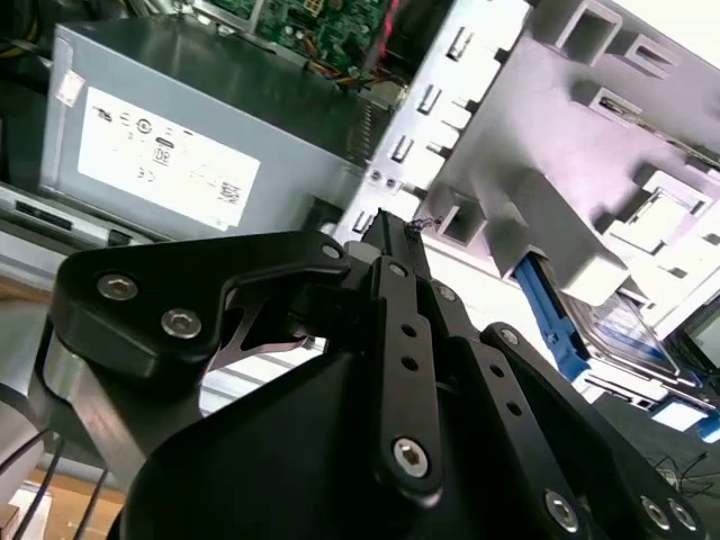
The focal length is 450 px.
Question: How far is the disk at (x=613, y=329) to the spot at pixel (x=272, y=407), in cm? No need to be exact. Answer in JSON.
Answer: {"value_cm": 30}

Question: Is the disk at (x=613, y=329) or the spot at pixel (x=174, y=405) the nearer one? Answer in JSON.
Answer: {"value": "spot at pixel (x=174, y=405)"}

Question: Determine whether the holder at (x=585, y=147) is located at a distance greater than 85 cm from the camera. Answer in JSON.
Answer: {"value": false}

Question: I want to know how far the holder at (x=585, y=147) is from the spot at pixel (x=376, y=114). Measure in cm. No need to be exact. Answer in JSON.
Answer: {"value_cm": 17}

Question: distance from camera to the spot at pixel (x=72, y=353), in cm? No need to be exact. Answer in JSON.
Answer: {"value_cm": 7}

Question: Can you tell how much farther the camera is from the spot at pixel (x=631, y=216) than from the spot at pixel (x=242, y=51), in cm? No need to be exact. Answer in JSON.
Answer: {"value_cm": 9}

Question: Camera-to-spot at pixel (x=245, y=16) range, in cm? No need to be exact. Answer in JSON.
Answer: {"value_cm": 29}

